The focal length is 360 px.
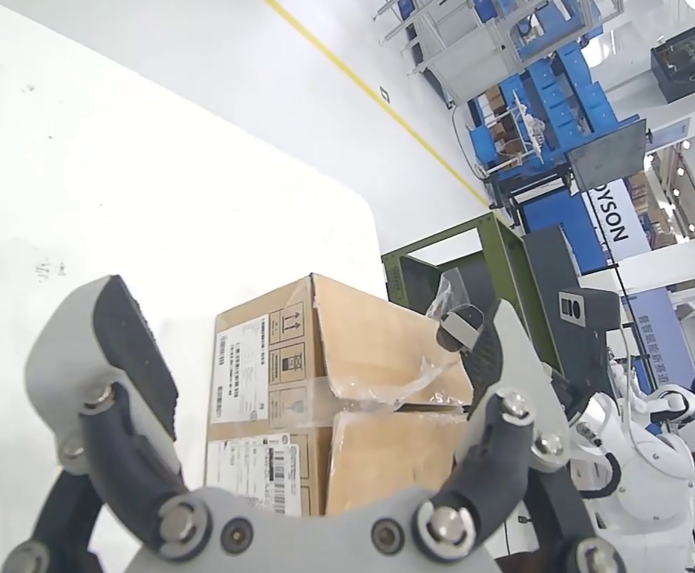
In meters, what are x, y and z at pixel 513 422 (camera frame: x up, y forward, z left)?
(-0.031, 0.082, -0.038)

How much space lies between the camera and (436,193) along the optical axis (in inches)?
131.79

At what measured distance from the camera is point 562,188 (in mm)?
4845

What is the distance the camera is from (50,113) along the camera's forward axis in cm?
32.7

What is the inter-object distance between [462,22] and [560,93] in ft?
6.27

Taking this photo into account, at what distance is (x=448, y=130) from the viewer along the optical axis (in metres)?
4.24

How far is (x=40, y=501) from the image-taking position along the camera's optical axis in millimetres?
245

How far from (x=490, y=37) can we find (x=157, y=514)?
15.160ft

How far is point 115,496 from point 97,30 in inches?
61.24

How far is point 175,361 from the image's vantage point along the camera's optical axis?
0.37m

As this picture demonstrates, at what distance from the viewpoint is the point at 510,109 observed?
15.157 ft

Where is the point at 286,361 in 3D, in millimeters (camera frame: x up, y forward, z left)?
(-68, 317, 54)

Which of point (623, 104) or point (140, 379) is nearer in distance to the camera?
point (140, 379)

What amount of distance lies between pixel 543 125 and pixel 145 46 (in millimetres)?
4762

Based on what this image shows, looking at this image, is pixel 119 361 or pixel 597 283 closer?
pixel 119 361

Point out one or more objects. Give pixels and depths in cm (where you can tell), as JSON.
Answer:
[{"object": "box", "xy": [367, 343], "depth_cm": 35.4}, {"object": "green-framed cart", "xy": [449, 249]}]

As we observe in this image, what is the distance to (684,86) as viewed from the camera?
399.2 centimetres

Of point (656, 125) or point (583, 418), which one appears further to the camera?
point (656, 125)
